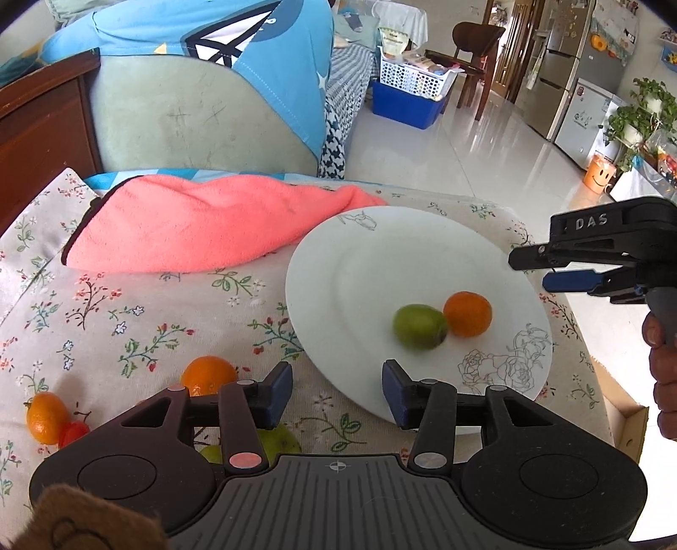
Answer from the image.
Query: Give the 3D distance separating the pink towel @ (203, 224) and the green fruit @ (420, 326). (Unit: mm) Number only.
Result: 175
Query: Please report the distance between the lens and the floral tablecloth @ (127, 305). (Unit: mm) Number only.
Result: 192
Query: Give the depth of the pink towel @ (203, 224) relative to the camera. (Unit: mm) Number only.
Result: 225
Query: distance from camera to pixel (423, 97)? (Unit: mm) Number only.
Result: 1384
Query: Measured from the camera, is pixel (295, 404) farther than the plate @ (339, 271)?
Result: no
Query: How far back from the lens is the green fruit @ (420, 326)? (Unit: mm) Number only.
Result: 190
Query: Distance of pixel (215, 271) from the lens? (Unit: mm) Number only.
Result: 228
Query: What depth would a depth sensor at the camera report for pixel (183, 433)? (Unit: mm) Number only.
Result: 72
